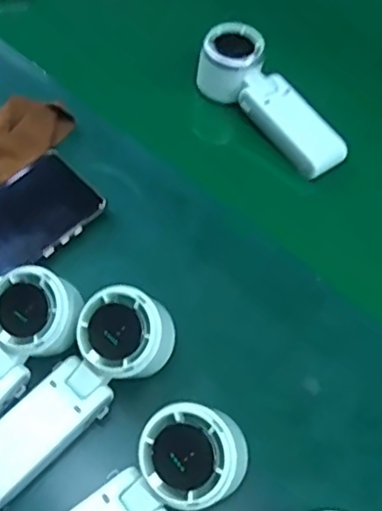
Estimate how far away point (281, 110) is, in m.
0.525
